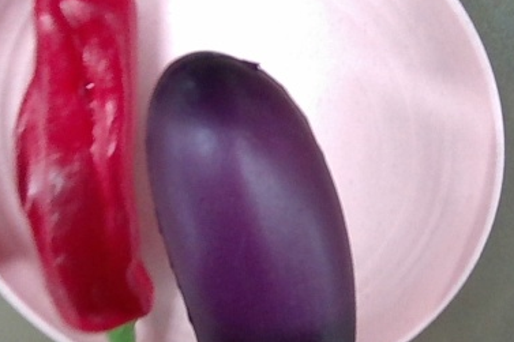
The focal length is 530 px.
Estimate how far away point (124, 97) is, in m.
0.17
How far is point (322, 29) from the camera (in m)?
0.18
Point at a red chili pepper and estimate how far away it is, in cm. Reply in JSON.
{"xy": [81, 134], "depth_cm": 16.8}
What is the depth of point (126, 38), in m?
0.17
